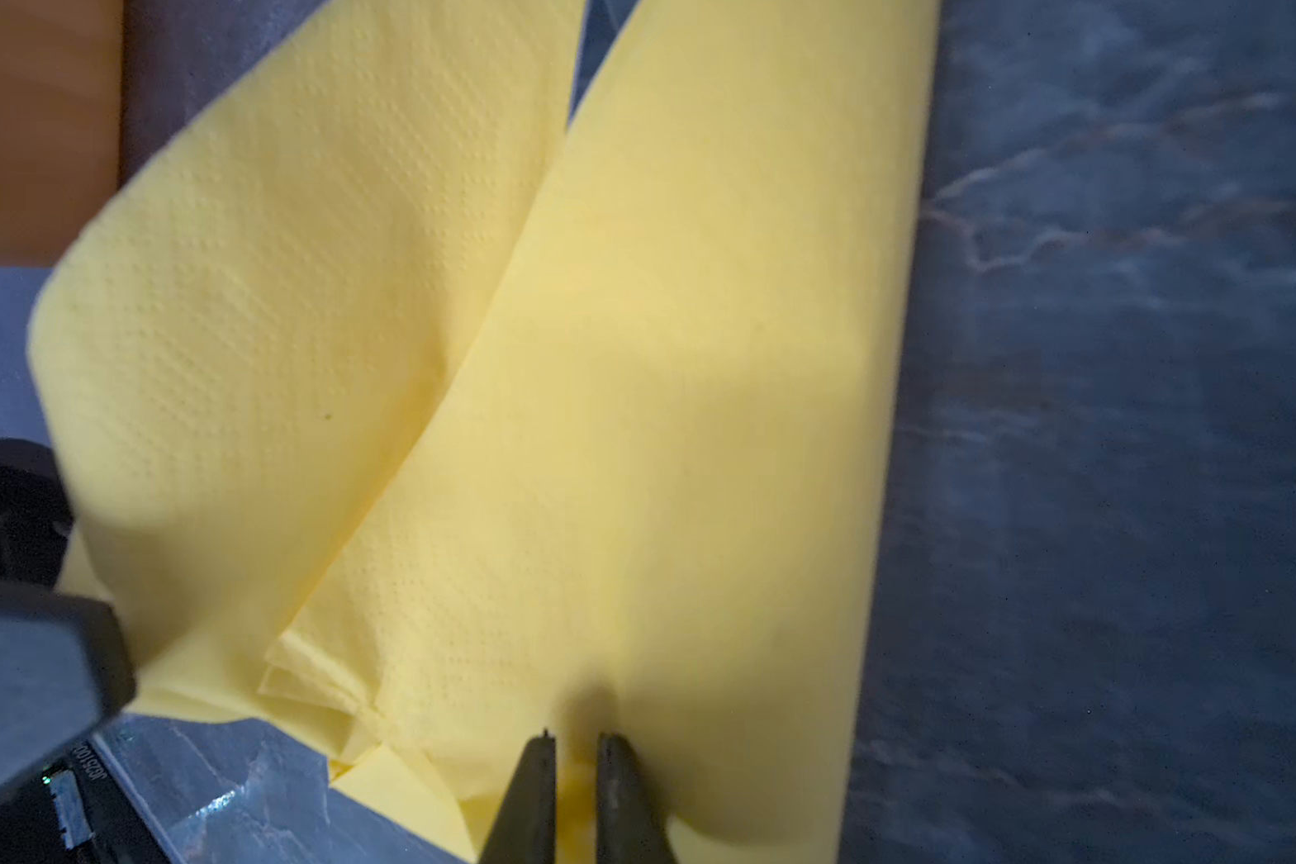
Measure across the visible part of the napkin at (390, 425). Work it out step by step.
Real span ≈ 11.8 cm
Endpoints: (39, 386), (881, 481)
Span in pixels = sqrt((881 - 39)^2 + (481 - 386)^2) = 847 px
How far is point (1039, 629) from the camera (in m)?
0.067
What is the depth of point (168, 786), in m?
0.234
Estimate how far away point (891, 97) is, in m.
0.065
